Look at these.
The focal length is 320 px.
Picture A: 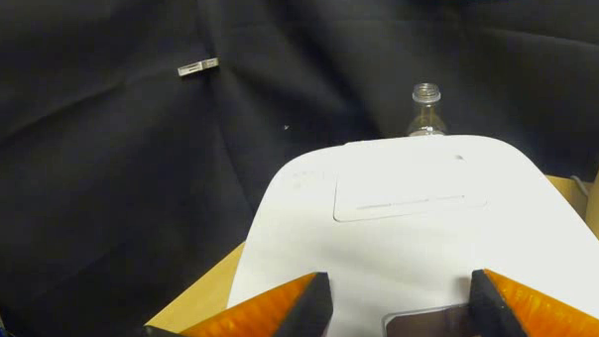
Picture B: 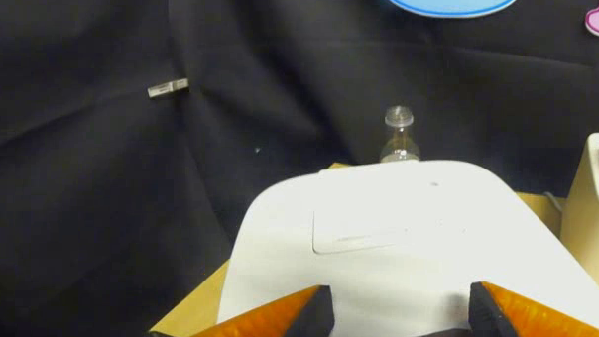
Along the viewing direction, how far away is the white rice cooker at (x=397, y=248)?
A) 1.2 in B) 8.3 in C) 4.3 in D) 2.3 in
B) 8.3 in
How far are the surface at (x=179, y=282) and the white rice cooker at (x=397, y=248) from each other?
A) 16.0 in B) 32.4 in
B) 32.4 in
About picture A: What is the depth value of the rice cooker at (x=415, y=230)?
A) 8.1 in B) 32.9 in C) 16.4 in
A) 8.1 in
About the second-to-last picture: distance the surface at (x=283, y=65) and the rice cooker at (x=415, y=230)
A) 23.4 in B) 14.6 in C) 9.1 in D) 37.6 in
A) 23.4 in
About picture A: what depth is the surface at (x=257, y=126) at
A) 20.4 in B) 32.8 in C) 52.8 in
B) 32.8 in
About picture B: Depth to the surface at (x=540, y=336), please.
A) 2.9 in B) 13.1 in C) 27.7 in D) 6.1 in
A) 2.9 in
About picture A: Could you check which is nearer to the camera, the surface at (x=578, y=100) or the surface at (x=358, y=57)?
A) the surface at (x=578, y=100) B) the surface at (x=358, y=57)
A) the surface at (x=578, y=100)
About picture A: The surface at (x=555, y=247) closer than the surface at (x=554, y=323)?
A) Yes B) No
B) No
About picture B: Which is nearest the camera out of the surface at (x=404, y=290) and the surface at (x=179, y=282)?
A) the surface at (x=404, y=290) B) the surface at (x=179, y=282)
A) the surface at (x=404, y=290)
